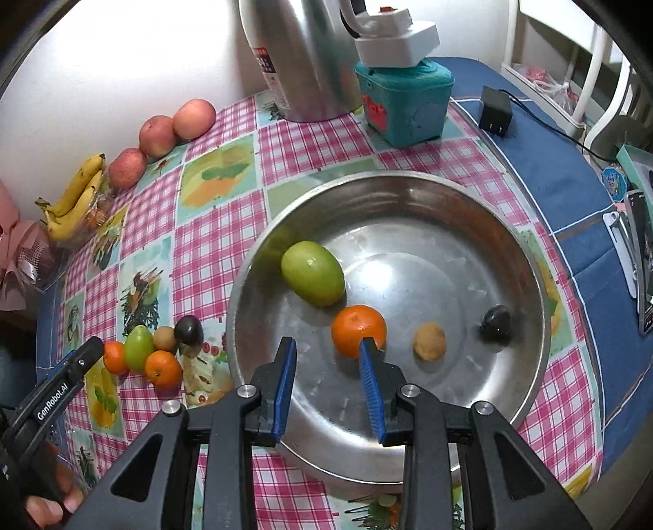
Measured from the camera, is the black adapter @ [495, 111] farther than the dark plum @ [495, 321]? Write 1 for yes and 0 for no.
1
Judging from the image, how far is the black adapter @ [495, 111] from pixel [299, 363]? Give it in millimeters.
339 mm
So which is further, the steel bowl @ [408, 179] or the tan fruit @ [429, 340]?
The steel bowl
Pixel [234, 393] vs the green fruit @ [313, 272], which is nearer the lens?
Pixel [234, 393]
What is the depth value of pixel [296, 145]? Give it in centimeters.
26.3 cm
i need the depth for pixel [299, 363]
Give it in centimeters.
18.6 cm
